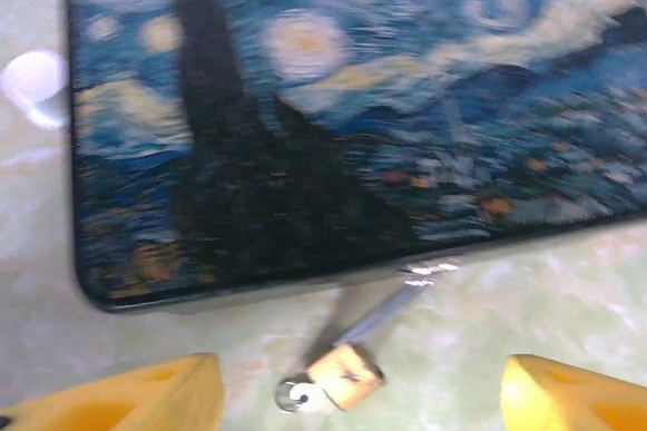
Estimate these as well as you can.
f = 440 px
Gripper needs to go left or right to reach the small grey key @ (x=297, y=395)? Reply in plain English.
That's left.
to point at the tiny brass padlock @ (x=345, y=378) how must the gripper move in left right and up down
Reply in plain English.
0.7 cm to the left and 9.4 cm down, then it's aligned.
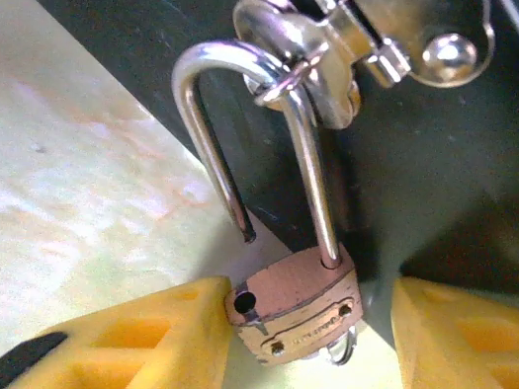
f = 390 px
to point at the hasp @ (x=387, y=4) how must the gripper move in left right and up down
Reply in plain English.
0.9 cm to the right and 6.5 cm up, then it's aligned.
